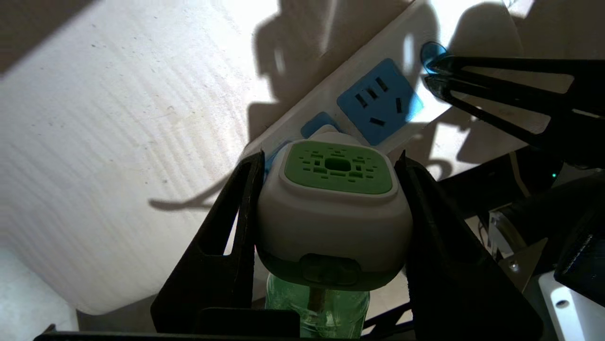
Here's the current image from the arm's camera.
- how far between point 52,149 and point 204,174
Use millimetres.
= 112
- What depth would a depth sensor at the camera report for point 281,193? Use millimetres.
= 85
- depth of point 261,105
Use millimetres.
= 199
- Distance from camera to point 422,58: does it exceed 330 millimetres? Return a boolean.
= false
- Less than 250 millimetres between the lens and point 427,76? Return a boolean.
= true
